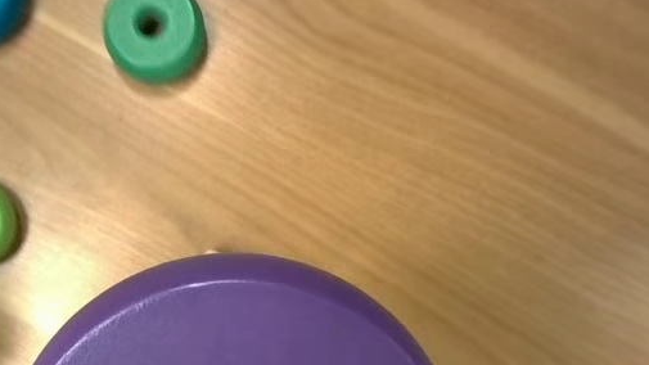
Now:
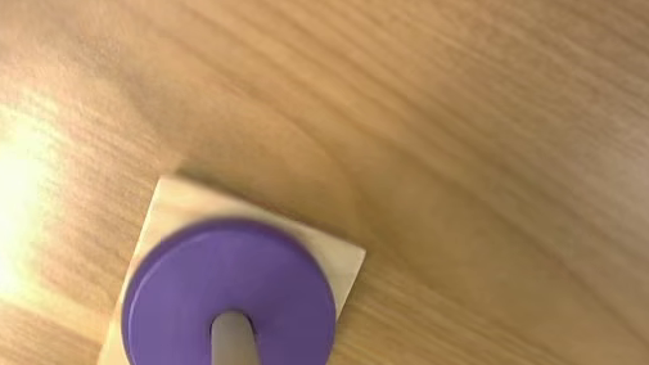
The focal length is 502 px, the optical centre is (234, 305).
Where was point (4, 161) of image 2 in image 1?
[99, 267]
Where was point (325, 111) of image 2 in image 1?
[305, 240]
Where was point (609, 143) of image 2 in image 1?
[496, 262]
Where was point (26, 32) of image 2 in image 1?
[121, 192]
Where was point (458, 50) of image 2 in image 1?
[388, 204]
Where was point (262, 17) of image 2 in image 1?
[265, 185]
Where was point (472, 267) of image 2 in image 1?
hidden
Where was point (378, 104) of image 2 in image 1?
[339, 236]
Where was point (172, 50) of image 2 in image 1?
[209, 203]
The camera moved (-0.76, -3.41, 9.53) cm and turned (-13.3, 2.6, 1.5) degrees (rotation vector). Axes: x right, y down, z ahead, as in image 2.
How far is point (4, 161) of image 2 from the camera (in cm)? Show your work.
Match in image 1: (99, 267)
Lens distortion: small
Without the rotation = (99, 267) rotated by (13.3, -2.6, -1.5) degrees = (65, 148)
Parallax in x = 65 - 4 = 61 px
Pixels from centre = 65 - 234 = -169 px
Depth = (focal length * move right - pixels from centre * move ahead) / parallax = (502 * (-0.76) - (-169) * 9.53) / 61 = (-381.52 - (-1610.57)) / 61 = 1229.05 / 61 = 20.1 cm
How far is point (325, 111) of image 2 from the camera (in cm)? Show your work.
Match in image 1: (305, 240)
Lens distortion: small
Without the rotation = (305, 240) rotated by (13.3, -2.6, -1.5) degrees = (282, 115)
Parallax in x = 282 - 325 = -43 px
Pixels from centre = 282 - 234 = 48 px
Depth = (focal length * move right - pixels from centre * move ahead) / parallax = (502 * (-0.76) - 48 * 9.53) / (-43) = (-381.52 - 457.44) / (-43) = -838.96 / (-43) = 19.5 cm
